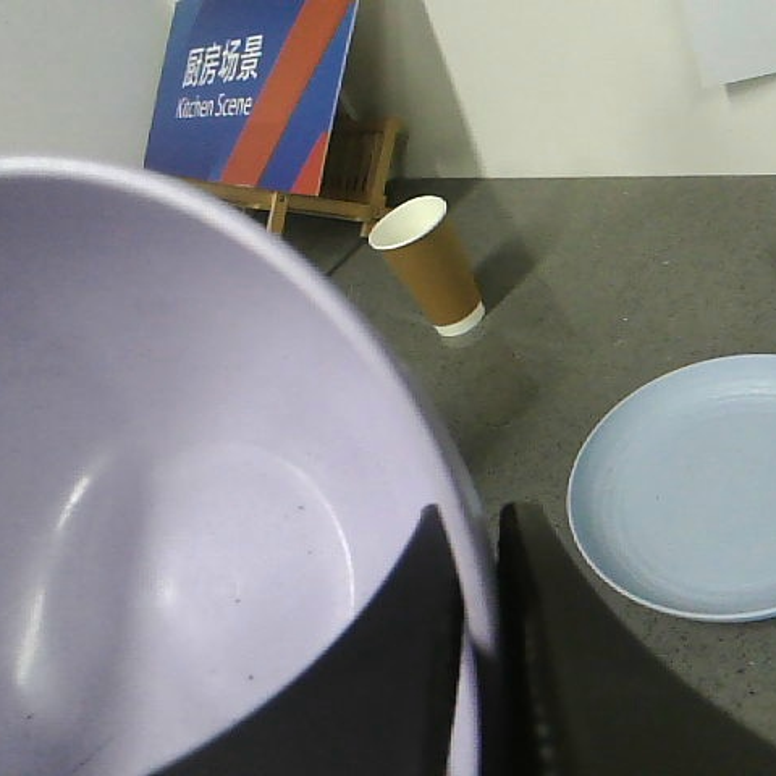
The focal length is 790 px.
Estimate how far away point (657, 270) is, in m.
0.795
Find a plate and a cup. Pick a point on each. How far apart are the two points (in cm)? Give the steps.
Plate: at (742, 484), depth ≈ 55.3 cm
Cup: at (416, 238), depth ≈ 77.1 cm
Difference across the image ≈ 32.3 cm
Depth difference = 77.1 - 55.3 = 21.8 cm
Straight-line distance = √(difference across the image² + depth difference²) = √(32.3² + 21.8²) = 39.0 cm
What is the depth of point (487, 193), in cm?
110.1
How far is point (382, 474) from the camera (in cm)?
14.5
